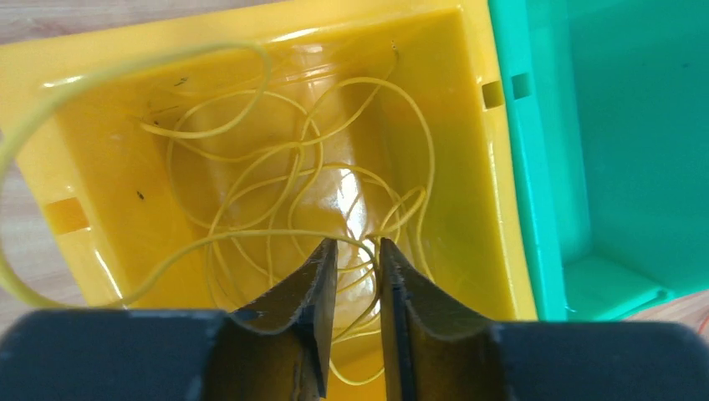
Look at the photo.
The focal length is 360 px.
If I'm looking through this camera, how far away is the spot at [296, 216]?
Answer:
16.4cm
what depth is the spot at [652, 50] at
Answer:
15.9cm
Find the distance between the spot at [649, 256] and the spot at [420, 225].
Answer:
13.1cm
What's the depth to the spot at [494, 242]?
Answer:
11.3cm
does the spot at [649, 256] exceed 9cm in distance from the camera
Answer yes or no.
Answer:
Yes
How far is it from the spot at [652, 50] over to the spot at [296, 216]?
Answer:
17.5cm
